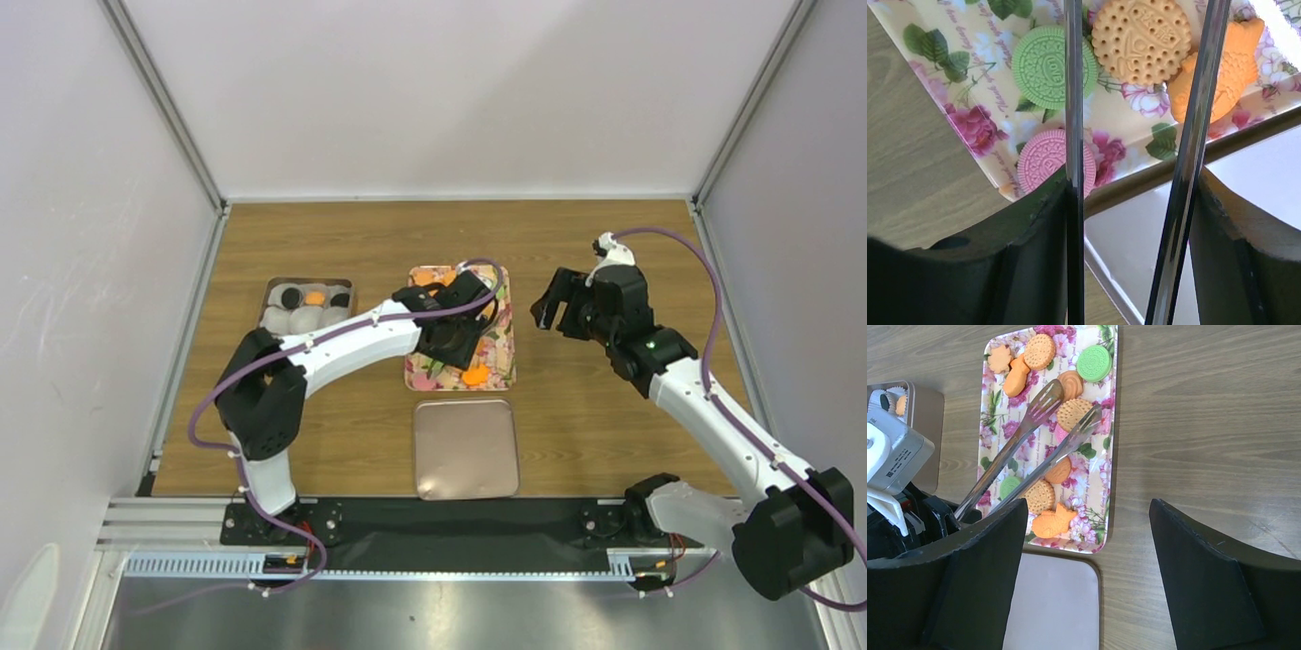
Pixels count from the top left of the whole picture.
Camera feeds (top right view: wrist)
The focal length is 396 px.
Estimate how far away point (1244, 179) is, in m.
0.236
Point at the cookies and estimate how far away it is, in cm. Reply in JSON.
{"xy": [1140, 35], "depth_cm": 18.9}
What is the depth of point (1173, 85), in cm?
19.6
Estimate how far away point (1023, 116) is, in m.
0.220
